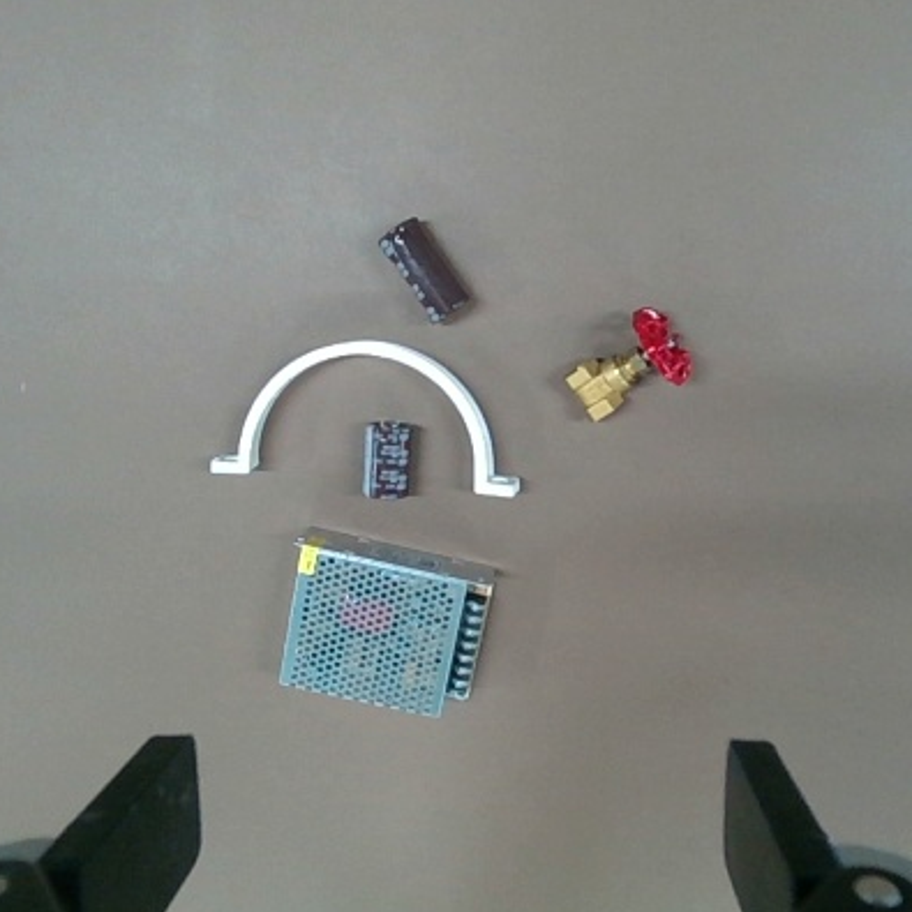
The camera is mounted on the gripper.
I need to know whether the red valve at (661, 347) is less than 80 centimetres from the hand's fingertips.
Options: No | Yes
Answer:
Yes
